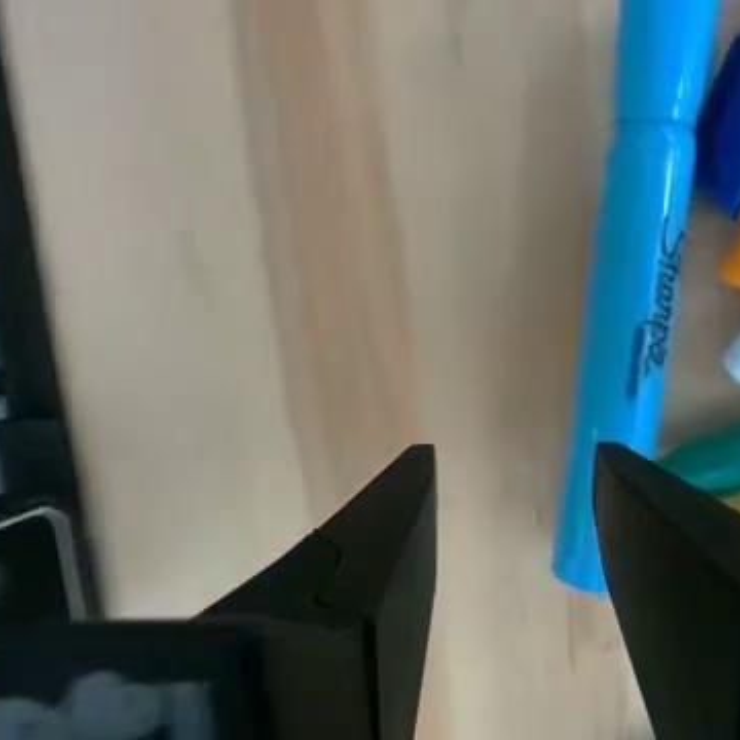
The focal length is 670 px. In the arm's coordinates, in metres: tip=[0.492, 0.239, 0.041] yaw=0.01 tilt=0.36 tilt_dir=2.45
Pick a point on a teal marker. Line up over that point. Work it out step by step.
Teal marker: pixel (738, 461)
Going straight down, the gripper lands at: (561, 425)
Error right in the image ≈ 0.036 m
Error up in the image ≈ -0.003 m
Image right, in the arm's axes = (cos(yaw), sin(yaw)) = (cos(0.01), sin(0.01)) = (1.000, 0.010)
Image up, in the arm's axes = (-sin(yaw), cos(yaw)) = (-0.010, 1.000)
Move = error right × image right + error up × image up = 0.036 × (1.000, 0.010) + (-0.003) × (-0.010, 1.000) = (0.036, -0.003) m
Target = tip + move = (0.492, 0.239) + (0.036, -0.003) = (0.528, 0.236) m
Distance to move = √(0.036² + (-0.003)²) = 0.036 m
Already lined up (within 0.02 m)? 0.036 ≥ 0.02, so no
